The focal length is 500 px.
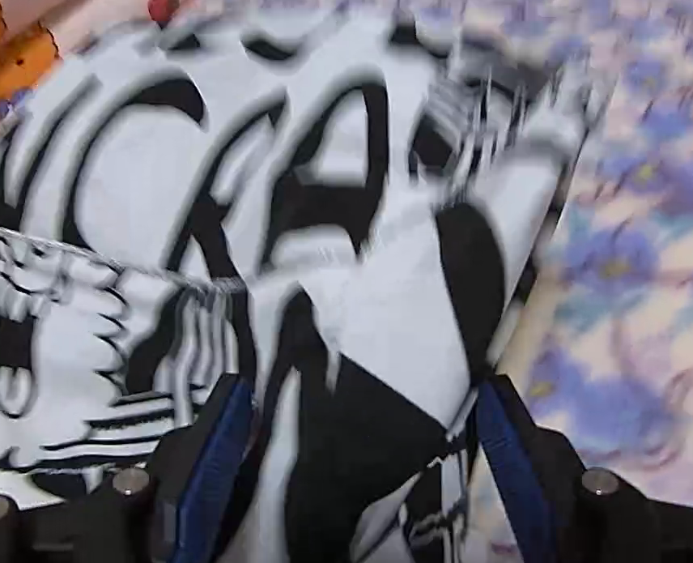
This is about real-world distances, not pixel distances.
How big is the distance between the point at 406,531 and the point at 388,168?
0.373ft

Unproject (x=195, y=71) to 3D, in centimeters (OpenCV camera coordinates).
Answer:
(-7.2, -9.8, 21.3)

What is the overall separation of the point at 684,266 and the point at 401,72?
194 millimetres

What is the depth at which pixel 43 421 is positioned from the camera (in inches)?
5.86

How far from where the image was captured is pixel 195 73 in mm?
212

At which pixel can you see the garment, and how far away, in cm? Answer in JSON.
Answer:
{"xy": [232, 215], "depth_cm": 17.6}

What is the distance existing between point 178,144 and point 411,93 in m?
0.10

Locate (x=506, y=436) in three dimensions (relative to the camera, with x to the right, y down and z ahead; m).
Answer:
(0.032, 0.032, 0.095)

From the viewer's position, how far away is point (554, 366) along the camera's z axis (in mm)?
240

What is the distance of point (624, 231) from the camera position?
265 millimetres

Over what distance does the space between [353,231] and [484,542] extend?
6.02 inches

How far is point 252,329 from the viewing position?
146 millimetres

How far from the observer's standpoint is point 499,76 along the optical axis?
0.18m

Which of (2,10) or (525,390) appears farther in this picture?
(2,10)

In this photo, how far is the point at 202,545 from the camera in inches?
3.01

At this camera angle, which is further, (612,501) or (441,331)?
(441,331)

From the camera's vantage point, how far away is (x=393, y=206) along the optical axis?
0.514 ft

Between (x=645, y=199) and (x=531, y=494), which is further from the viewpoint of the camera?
(x=645, y=199)
